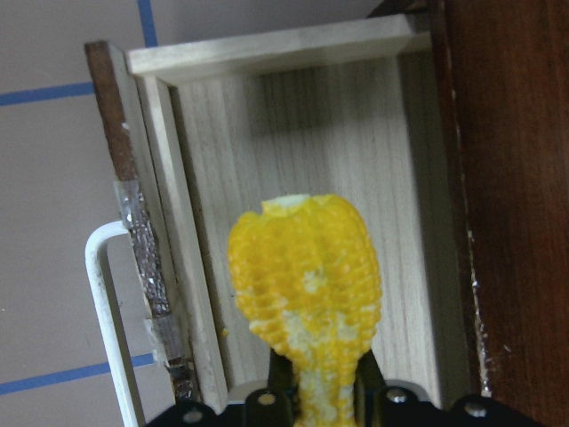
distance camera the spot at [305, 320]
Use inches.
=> 5.1 in
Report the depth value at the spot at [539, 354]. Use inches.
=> 7.3 in
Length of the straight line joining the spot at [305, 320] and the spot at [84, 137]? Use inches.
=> 11.4 in
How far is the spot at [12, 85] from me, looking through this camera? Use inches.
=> 12.9 in
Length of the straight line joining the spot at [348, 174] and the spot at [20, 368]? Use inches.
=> 12.9 in
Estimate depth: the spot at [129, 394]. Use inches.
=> 8.9 in
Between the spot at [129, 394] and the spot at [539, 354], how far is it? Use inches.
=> 8.2 in
